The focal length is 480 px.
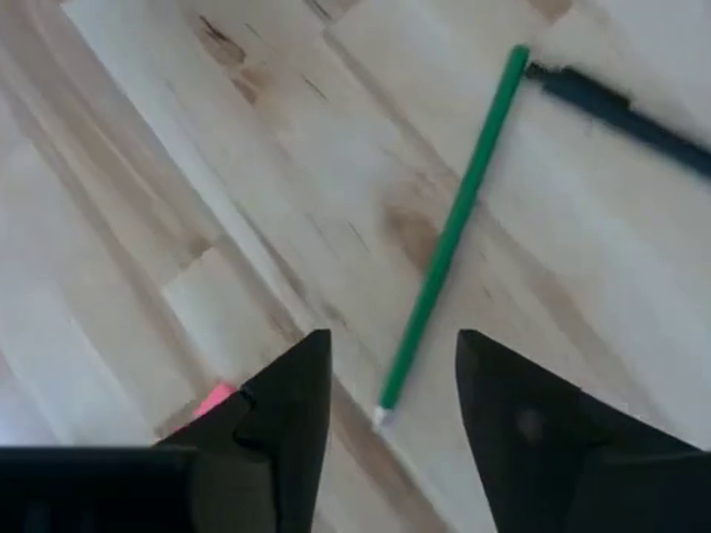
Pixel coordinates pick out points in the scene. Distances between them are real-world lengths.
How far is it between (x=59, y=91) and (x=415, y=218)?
0.186m

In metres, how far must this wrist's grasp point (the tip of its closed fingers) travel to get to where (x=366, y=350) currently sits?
0.102

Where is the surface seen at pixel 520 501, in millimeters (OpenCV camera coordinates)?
(26, 37, 75)

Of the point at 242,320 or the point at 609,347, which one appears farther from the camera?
the point at 242,320

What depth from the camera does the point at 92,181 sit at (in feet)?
0.764

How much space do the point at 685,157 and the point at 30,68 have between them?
0.993 feet

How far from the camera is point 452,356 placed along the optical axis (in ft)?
0.669

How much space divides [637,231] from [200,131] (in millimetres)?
195

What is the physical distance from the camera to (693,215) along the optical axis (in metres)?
0.189

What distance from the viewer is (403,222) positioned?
0.683 ft

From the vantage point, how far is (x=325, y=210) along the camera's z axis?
0.701 ft

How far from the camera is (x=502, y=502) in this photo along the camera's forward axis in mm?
81

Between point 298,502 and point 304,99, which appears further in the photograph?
point 304,99

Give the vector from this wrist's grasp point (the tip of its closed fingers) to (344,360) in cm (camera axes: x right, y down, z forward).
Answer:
(-1.6, 2.1, 10.2)

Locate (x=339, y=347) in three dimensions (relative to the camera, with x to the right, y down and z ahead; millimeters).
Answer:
(-7, 36, 212)

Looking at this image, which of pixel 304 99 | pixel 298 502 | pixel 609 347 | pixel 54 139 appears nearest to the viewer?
pixel 298 502

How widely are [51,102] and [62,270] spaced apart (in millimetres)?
83

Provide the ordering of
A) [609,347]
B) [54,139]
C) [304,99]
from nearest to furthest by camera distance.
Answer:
[609,347]
[304,99]
[54,139]

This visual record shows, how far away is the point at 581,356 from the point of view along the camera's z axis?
0.641ft

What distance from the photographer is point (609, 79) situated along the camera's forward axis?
195 mm

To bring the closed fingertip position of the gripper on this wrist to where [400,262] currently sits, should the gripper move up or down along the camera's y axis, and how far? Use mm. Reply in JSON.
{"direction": "up", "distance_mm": 22}

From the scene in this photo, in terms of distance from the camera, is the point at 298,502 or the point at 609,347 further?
the point at 609,347

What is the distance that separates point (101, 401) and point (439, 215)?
0.599 ft

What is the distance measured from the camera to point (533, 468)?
7.0 cm

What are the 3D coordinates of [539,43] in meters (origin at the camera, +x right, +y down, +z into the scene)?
(0.077, -0.093, 0.200)

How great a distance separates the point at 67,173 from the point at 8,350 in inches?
3.68

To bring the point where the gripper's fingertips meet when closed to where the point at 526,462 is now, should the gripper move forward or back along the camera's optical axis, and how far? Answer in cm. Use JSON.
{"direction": "back", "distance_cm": 3.7}
